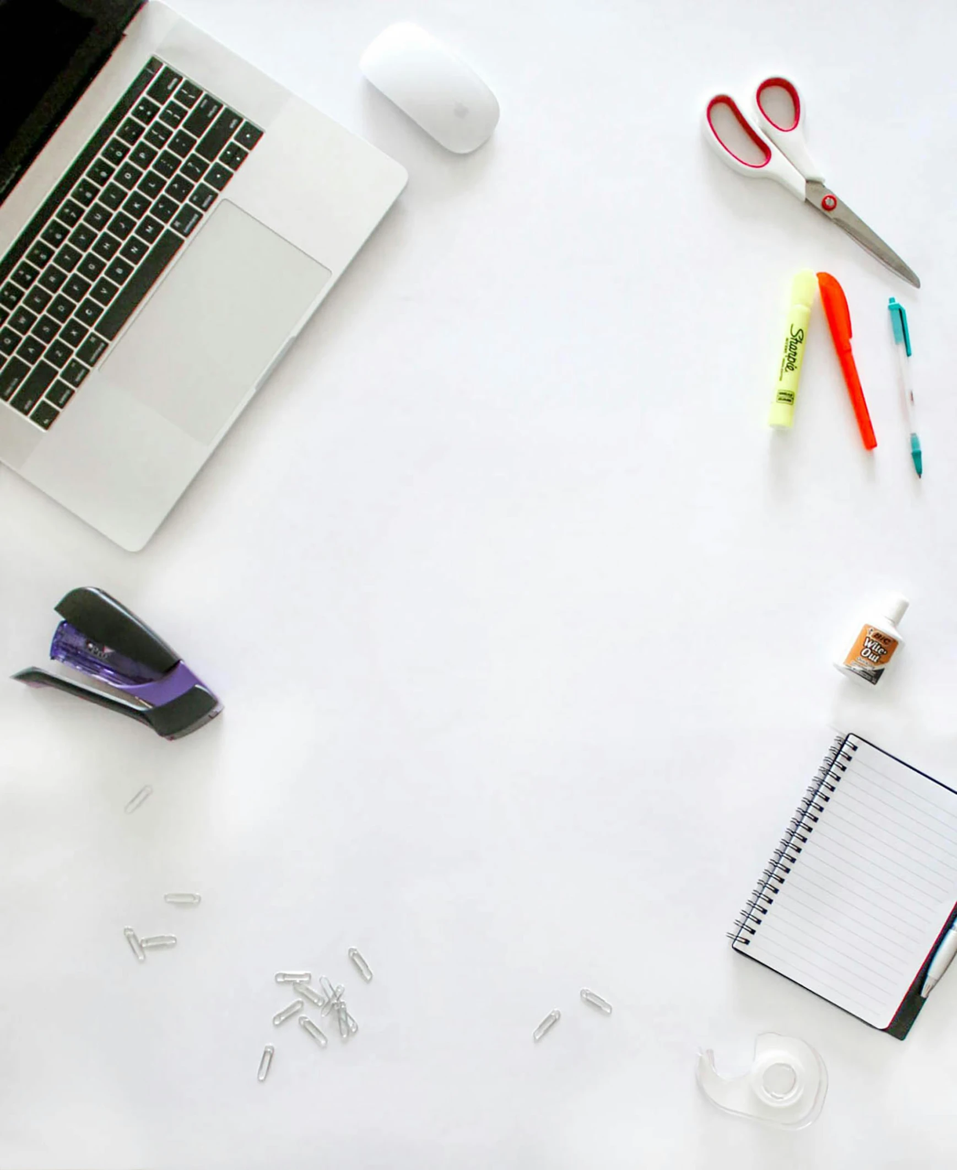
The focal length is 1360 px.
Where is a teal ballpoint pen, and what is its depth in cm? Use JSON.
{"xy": [906, 377], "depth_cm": 105.4}
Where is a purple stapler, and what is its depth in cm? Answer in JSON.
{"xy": [124, 667], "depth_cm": 104.2}
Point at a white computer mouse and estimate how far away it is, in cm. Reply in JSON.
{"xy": [431, 87], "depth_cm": 101.2}
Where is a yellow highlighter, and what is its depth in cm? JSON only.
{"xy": [793, 350], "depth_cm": 104.0}
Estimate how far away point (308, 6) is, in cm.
103.6
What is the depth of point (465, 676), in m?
1.06
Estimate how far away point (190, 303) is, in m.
1.01
